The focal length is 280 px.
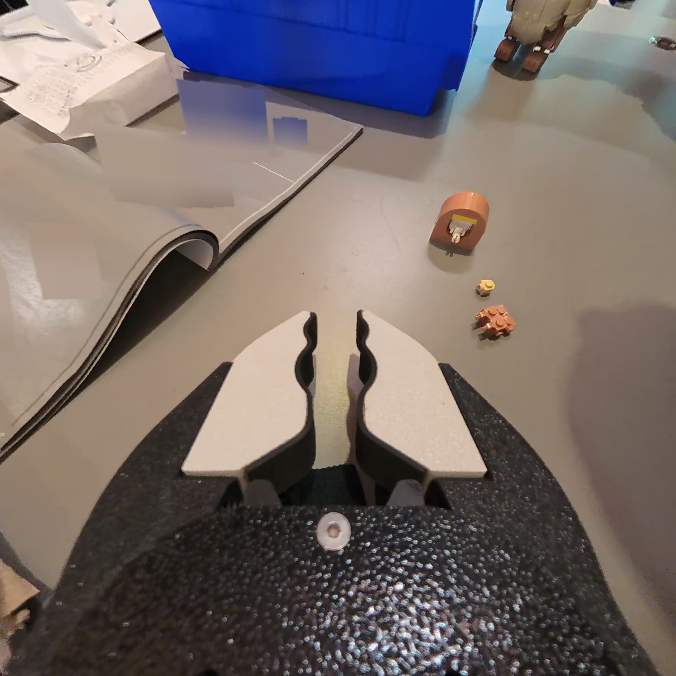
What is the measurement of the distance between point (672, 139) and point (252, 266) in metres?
0.405

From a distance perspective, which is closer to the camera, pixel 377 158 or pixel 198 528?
pixel 198 528

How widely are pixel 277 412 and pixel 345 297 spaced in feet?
0.404

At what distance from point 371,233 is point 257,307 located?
0.101 m

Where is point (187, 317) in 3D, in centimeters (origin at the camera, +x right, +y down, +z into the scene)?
(-9.5, -1.3, 17.9)

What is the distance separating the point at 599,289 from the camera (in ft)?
0.641

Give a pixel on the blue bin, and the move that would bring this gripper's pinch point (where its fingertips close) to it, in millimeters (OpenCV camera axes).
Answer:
(321, 47), offset (-14, -240, 102)

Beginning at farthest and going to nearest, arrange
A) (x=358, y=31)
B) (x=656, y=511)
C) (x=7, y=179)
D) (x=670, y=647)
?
(x=358, y=31) > (x=7, y=179) > (x=656, y=511) > (x=670, y=647)

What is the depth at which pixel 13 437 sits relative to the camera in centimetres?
14.6

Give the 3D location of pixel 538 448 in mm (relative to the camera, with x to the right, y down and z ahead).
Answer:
(107, 59, 152)

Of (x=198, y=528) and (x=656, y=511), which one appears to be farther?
(x=656, y=511)

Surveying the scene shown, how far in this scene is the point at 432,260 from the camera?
0.203 metres

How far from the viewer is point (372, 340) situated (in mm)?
105

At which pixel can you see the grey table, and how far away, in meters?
[329, 238], 0.209 meters

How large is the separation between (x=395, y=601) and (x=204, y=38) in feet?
1.348

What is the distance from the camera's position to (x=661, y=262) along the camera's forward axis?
20.6 centimetres

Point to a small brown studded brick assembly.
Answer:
(495, 321)

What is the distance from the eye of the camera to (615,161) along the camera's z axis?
0.253 meters

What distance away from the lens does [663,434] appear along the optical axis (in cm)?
15.6

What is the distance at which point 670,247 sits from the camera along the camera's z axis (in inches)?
8.35

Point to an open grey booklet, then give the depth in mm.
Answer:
[183,226], 163 mm
